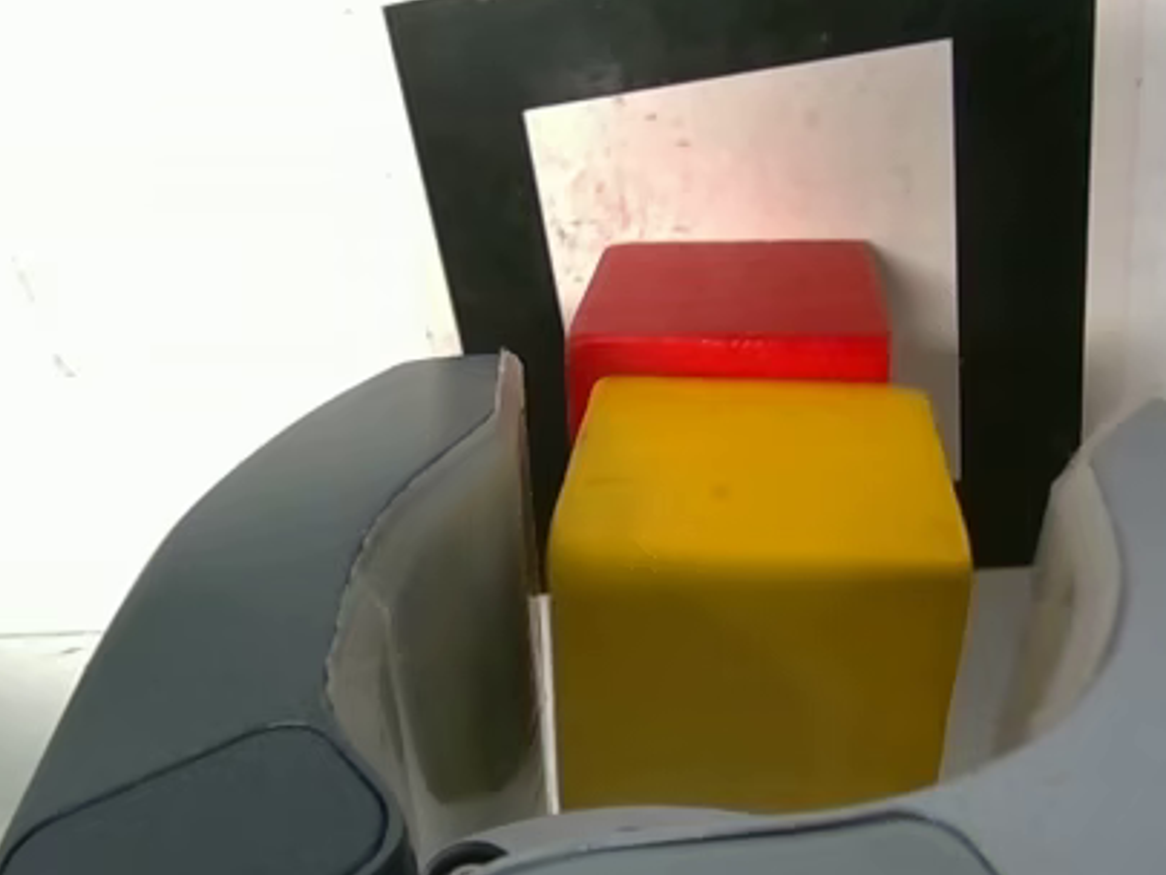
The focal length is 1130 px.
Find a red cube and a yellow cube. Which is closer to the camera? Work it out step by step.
Red cube: at (784, 309), depth ≈ 14.9 cm
Yellow cube: at (758, 539), depth ≈ 11.5 cm
Comparison: 11.5 < 14.9
Answer: yellow cube
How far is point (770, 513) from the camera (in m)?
0.118
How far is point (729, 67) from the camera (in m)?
0.162
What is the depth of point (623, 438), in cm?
13.3
